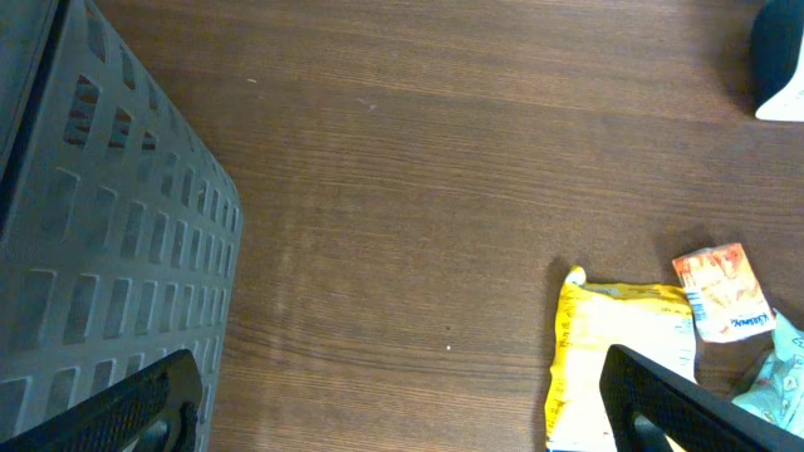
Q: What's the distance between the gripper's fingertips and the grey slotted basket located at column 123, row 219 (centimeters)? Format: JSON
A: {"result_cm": 16.6}
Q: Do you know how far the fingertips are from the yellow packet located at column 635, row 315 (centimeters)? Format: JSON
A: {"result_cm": 32.0}
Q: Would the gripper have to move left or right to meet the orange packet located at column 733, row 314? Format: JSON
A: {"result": "right"}
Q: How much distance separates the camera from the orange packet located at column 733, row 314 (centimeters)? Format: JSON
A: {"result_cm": 34.0}
